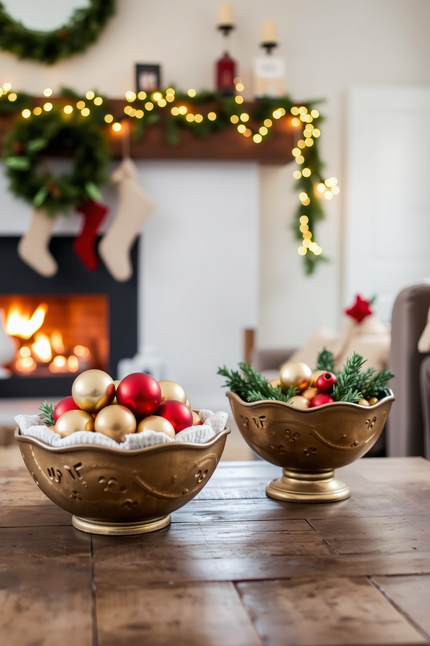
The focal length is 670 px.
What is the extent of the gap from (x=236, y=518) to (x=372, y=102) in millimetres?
3320

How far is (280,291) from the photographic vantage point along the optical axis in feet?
12.5

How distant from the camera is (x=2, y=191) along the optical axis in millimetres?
3330

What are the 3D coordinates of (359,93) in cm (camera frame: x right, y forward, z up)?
(80, 369, 126)

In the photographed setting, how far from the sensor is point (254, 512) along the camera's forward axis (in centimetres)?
88

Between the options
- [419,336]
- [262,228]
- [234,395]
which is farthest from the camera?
[262,228]

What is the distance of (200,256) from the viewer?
11.4ft

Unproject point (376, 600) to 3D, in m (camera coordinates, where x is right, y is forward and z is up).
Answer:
(0.15, 0.62, -0.25)

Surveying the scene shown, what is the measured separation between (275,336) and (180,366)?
0.64 m

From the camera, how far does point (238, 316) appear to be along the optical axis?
3527mm

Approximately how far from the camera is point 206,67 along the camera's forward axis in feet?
11.8

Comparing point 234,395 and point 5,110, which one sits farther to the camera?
point 5,110

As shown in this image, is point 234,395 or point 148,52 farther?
point 148,52

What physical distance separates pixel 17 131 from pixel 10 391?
1292mm

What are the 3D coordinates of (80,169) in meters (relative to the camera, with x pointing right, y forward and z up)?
(-0.64, 3.21, 0.73)

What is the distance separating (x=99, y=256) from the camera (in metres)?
3.50

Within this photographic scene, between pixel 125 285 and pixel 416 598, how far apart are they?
9.84ft

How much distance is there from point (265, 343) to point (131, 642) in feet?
10.9

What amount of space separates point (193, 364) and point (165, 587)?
9.44ft

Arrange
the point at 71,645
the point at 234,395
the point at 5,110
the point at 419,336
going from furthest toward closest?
the point at 5,110 > the point at 419,336 > the point at 234,395 > the point at 71,645

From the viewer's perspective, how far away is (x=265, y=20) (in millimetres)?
3646

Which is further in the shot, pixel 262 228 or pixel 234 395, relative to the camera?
pixel 262 228

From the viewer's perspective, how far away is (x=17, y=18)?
136 inches
